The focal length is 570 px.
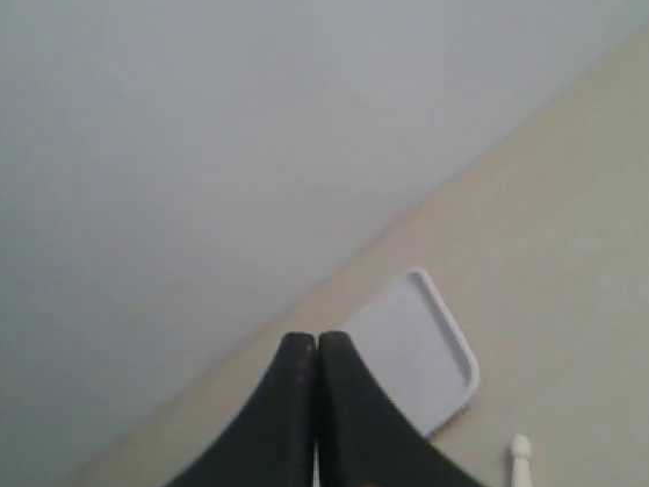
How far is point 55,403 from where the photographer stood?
2.811ft

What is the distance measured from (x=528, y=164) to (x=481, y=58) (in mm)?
116

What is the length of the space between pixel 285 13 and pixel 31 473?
86.7cm

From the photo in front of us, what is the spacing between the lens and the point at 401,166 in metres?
0.644

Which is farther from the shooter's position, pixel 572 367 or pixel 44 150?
pixel 44 150

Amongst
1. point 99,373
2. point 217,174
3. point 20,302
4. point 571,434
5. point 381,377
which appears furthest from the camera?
point 99,373

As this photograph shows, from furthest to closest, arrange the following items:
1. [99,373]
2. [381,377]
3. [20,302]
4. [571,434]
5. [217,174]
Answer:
[99,373], [20,302], [217,174], [381,377], [571,434]

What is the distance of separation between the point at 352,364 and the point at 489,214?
0.503 meters

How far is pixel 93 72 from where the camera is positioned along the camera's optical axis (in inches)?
21.47

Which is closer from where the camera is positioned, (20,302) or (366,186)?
(366,186)

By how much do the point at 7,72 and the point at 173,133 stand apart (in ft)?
0.528

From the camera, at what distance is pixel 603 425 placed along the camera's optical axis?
1.225ft

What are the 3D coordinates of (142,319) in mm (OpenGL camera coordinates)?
(-241, -100, -760)

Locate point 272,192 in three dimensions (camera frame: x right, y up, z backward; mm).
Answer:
(-60, 59, -651)

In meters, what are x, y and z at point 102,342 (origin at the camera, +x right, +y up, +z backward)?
(-0.301, -0.133, -0.781)

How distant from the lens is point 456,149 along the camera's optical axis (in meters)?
0.636

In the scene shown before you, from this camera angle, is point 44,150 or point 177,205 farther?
point 177,205

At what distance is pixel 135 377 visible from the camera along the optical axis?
2.732 feet

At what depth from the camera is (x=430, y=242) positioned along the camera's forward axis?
624 millimetres

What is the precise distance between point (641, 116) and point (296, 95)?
315mm

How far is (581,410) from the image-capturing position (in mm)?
390

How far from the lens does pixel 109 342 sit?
2.570 feet

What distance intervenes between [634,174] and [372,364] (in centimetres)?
28.7
